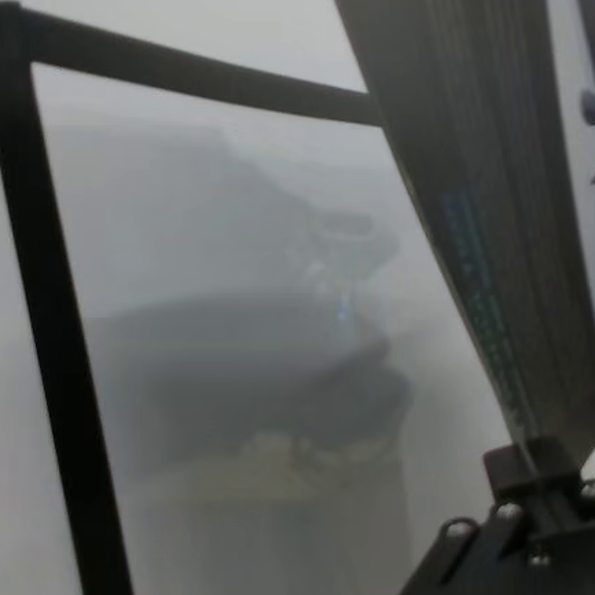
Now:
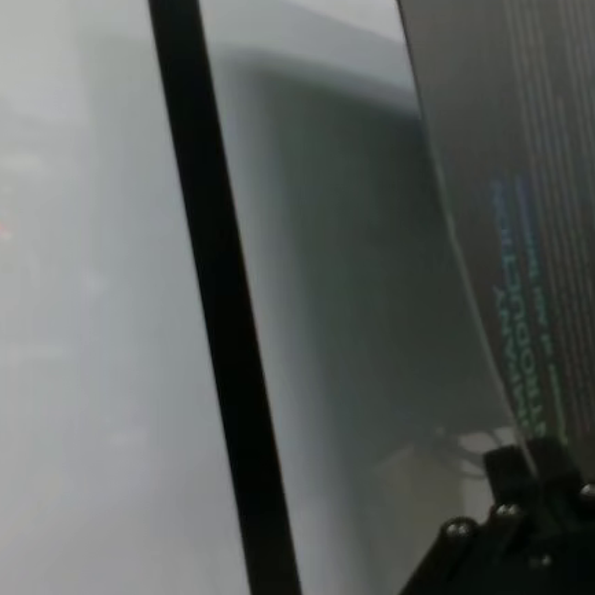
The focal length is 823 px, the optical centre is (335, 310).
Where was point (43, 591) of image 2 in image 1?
out of view
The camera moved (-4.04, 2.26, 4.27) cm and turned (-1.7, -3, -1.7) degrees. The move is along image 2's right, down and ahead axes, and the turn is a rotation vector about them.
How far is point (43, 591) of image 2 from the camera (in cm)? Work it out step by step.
In image 1: out of view, so can't triangulate
Estimated depth ~ 24.1 cm
